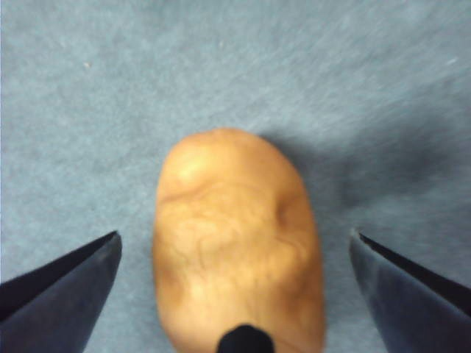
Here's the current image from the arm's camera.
**Compute the distance from the fingertips to the orange-brown potato near x=235, y=235. Measure in metres. No need to be exact.**
0.04m

